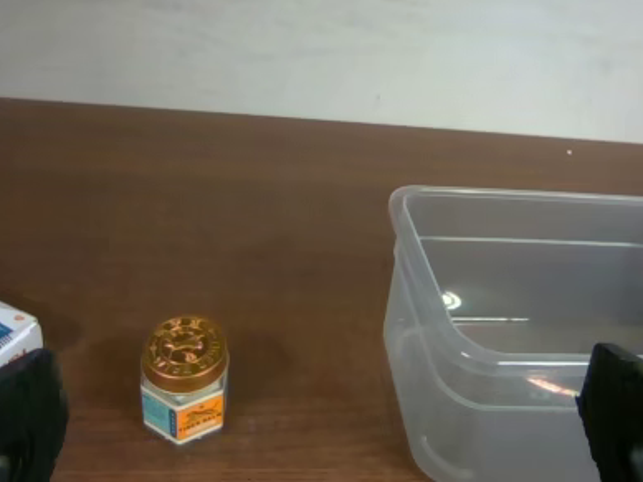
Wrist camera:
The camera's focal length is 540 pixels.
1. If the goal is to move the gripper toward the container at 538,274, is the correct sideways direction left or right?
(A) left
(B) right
(B) right
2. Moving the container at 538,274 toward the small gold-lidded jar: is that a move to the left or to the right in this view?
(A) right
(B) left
(B) left
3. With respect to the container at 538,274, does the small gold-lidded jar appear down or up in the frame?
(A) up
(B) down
(B) down
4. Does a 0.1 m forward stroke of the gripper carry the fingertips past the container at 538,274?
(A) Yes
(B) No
(B) No
